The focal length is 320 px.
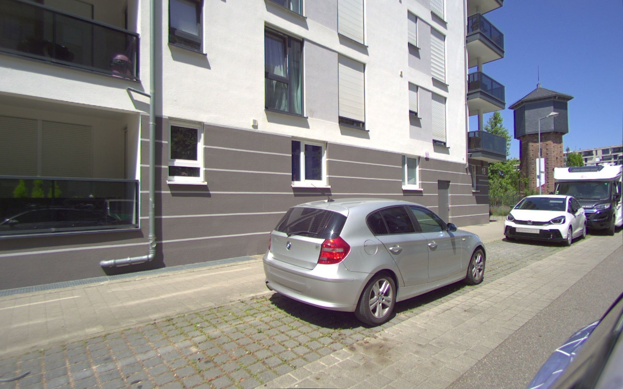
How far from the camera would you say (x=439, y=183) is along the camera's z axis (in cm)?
1435

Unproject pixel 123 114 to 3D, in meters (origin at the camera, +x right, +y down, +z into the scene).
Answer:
(-4.26, -1.69, 7.45)

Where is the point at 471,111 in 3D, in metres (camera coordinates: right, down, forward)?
(9.54, -4.42, 18.68)

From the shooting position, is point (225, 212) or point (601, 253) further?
point (601, 253)

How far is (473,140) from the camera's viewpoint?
16006 mm

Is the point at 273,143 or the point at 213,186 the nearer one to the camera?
the point at 213,186

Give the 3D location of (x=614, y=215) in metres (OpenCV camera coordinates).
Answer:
(11.33, 0.87, 11.88)

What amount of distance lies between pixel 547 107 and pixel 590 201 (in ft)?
151

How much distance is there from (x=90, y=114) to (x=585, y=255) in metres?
12.2

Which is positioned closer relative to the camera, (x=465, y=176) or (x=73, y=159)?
(x=73, y=159)

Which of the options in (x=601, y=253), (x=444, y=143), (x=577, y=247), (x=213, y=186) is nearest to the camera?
(x=213, y=186)

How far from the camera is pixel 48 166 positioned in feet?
23.3

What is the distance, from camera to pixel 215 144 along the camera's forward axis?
742cm

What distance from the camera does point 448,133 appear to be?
14.9 meters

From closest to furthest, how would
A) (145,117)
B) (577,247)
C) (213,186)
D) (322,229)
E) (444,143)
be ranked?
1. (322,229)
2. (145,117)
3. (213,186)
4. (577,247)
5. (444,143)

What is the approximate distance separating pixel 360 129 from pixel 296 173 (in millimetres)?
2909

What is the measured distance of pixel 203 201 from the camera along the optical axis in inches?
283

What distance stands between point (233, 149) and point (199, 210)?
5.24 ft

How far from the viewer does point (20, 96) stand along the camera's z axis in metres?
5.39

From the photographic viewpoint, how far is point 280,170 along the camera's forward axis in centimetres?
856

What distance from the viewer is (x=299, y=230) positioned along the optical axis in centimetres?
454

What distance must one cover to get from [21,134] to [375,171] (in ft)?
31.3

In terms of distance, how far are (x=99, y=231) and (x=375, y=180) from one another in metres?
8.24
